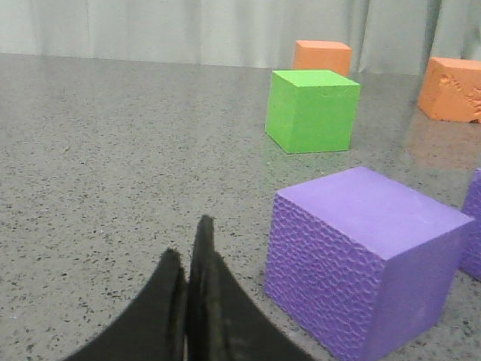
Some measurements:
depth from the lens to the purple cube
6.5in

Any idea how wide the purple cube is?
3.3in

